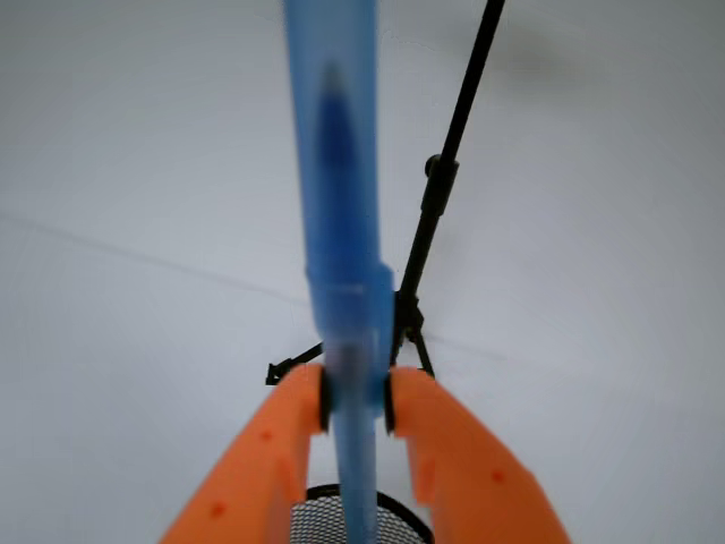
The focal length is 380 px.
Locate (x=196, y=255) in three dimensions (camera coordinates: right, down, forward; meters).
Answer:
(-0.206, -0.027, 0.446)

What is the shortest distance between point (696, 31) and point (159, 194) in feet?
1.767

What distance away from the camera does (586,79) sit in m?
0.340

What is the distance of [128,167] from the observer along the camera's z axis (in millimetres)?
424

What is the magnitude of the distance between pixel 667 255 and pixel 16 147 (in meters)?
0.704

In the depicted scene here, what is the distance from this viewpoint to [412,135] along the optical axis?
14.63 inches

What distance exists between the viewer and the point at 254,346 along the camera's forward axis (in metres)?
0.398

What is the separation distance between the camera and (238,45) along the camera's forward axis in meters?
0.371

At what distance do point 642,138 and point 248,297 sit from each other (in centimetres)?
42.7

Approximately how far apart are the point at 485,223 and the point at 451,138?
0.496 feet

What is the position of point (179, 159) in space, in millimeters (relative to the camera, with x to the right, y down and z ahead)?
(-209, -128, 415)

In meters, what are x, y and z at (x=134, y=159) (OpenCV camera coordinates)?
(-0.262, -0.130, 0.421)

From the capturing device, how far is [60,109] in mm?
411

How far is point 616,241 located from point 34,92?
62.7 centimetres

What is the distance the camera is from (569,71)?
34.0cm

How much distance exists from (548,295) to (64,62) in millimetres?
564

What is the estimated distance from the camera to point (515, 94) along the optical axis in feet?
1.146

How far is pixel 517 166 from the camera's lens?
0.371 m
